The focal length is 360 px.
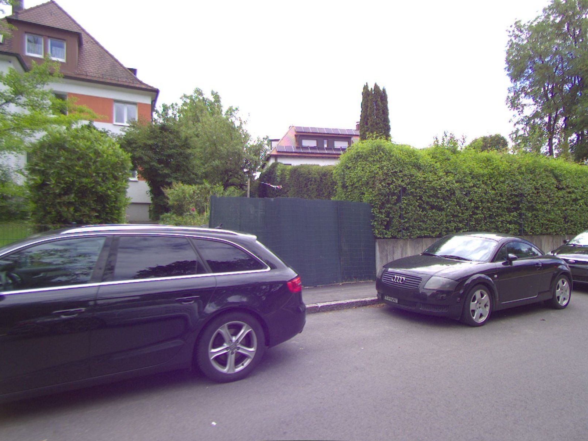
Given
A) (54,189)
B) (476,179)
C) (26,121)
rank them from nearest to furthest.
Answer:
(54,189)
(476,179)
(26,121)

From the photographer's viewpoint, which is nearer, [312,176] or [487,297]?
[487,297]

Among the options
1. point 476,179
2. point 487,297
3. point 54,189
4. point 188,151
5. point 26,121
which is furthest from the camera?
point 188,151

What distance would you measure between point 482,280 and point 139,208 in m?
18.5

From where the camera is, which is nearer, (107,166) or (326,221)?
(107,166)

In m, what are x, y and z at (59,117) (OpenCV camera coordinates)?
(-6.79, -2.88, 10.77)

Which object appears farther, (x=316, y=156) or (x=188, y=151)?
(x=316, y=156)

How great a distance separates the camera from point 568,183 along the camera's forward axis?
12.6 meters

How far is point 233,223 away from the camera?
7.05 meters

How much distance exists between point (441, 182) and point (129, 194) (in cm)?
778

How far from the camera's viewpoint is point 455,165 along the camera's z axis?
1035 cm

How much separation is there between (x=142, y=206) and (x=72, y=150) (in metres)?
14.1

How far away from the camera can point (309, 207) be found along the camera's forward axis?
7829mm

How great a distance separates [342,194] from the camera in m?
9.89

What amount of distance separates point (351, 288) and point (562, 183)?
398 inches

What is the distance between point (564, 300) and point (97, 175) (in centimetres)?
910

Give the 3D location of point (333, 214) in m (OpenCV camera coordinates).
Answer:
(0.90, -0.13, 8.16)

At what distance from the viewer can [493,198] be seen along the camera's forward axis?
10.8m

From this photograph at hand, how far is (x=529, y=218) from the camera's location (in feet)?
38.6

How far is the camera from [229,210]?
696cm

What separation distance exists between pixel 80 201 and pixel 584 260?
1013 centimetres

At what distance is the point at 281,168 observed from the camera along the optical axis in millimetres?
17045

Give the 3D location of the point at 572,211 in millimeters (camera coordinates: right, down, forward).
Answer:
(9918, -291, 12529)
